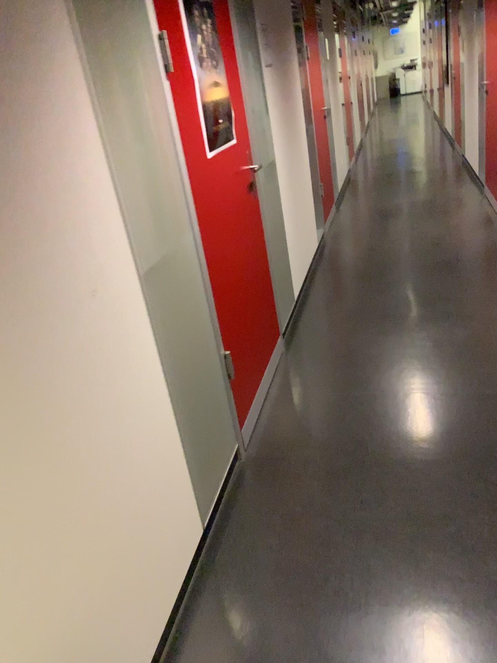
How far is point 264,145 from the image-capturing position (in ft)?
9.99

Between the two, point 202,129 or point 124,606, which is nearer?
point 124,606

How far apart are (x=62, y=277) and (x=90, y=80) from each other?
51cm

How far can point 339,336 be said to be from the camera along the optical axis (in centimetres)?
327

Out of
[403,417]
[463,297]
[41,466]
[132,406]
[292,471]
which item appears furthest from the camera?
[463,297]

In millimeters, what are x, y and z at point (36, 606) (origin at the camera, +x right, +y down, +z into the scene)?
(-403, 538, 1052)

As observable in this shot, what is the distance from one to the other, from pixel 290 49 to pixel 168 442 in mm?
3384

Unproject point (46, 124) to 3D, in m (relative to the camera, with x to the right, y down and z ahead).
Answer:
(-0.42, -0.42, 1.15)

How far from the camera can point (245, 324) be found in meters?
2.58

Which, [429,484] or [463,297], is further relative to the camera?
[463,297]

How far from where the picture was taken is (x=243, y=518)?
2018 millimetres

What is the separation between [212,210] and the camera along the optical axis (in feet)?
7.21

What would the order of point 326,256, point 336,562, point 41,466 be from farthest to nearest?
point 326,256
point 336,562
point 41,466

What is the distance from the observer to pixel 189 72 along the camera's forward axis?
1963mm

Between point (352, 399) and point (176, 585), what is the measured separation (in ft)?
4.18

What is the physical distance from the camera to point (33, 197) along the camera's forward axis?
1.10m

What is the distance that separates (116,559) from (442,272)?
3.25m

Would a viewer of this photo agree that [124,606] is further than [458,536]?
No

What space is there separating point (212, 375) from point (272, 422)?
0.55 m

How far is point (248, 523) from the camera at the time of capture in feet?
6.52

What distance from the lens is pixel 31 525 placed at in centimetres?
105

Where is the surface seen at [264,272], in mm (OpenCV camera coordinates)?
(89, -279, 2934)

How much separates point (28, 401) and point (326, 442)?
154 centimetres
